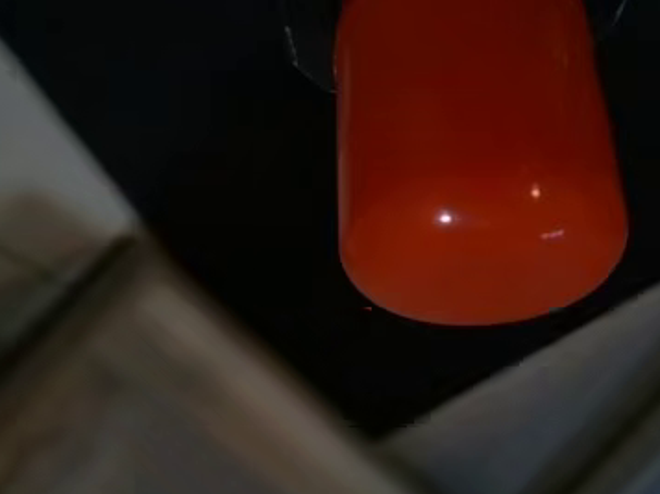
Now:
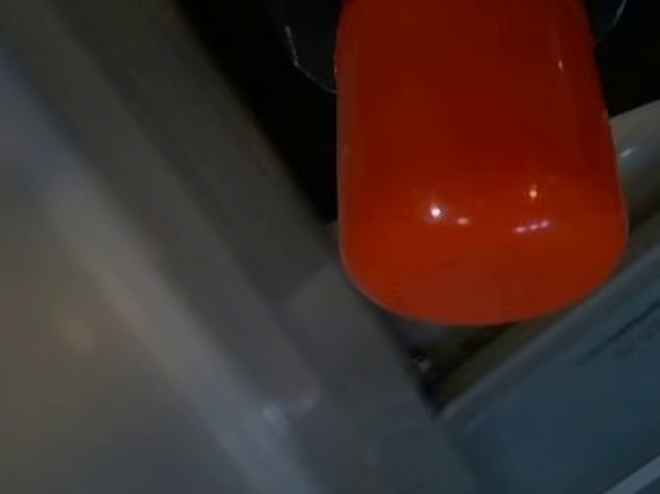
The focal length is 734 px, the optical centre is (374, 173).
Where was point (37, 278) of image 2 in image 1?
out of view
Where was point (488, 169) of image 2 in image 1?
on the gripper
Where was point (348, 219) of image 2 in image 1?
on the gripper
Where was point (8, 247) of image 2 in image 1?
out of view
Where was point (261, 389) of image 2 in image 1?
out of view
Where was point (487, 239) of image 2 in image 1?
on the gripper
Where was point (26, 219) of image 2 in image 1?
out of view
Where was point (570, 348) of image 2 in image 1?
out of view
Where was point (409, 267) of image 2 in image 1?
on the gripper
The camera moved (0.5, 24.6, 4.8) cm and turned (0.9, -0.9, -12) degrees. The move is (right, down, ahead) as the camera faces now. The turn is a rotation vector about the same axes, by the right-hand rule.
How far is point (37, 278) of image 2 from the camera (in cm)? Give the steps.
Match in image 1: out of view, so can't triangulate
Depth by eye ≈ 34.9 cm
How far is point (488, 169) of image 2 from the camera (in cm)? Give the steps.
Match in image 1: it moves with the camera, so can't triangulate
Depth by eye ≈ 6.1 cm
